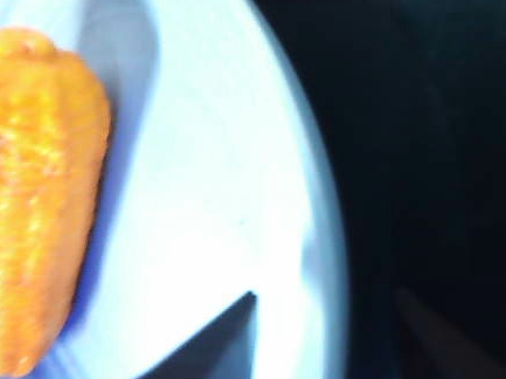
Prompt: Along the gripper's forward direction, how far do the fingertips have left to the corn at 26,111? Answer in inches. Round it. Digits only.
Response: 1

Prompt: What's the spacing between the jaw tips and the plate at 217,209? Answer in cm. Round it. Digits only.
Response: 4

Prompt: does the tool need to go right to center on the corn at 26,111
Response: No.

